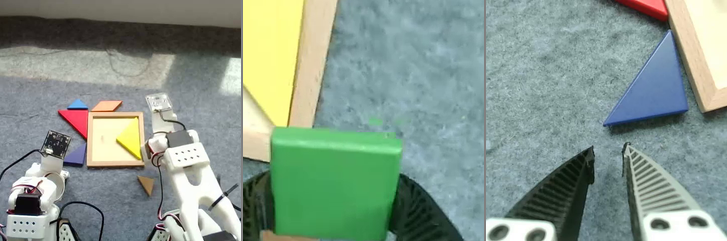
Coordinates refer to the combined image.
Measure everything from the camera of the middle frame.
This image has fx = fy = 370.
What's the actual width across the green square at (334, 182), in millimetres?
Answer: 37 mm
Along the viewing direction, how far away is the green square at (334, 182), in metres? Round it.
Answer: 0.11 m
